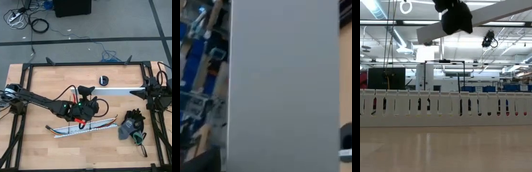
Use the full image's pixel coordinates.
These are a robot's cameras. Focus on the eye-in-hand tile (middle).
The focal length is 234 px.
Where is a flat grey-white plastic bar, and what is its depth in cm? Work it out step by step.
Position in the image: (282, 116)
Opposite edges: (228, 115), (339, 115)
Size in the image = 339 - 228 = 111 px
Actual size ≈ 5.2 cm
Depth = focal length * actual size / size in the image = 234 * 5.2 / 111 = 11.0 cm
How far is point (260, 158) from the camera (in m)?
0.106
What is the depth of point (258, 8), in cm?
11.1
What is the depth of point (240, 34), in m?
0.109
